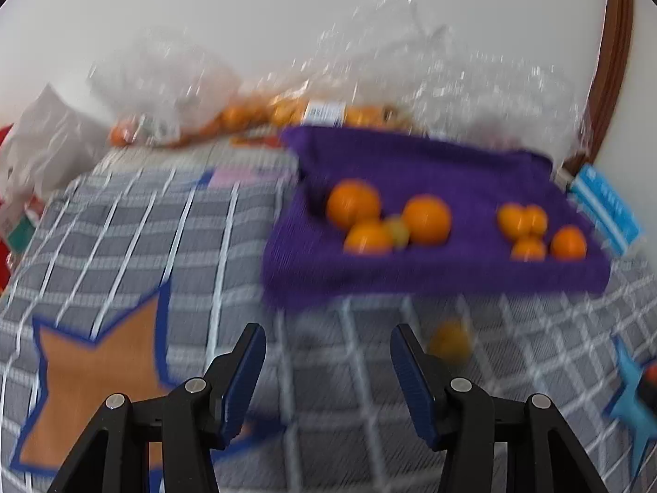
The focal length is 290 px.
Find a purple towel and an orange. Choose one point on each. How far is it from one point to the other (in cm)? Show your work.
Purple towel: at (308, 268), depth ≈ 15.5 cm
Orange: at (352, 203), depth ≈ 20.5 cm
Gap across the image ≈ 5.3 cm
Depth gap = 20.5 − 15.5 = 5.0 cm
Straight-line distance = √(gap across the image² + depth gap²) = √(5.3² + 5.0²) = 7.3 cm
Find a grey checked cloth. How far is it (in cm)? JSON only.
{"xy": [350, 468], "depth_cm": 10.7}
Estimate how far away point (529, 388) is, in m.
0.140
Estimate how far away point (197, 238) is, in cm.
20.6
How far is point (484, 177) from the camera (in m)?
0.323
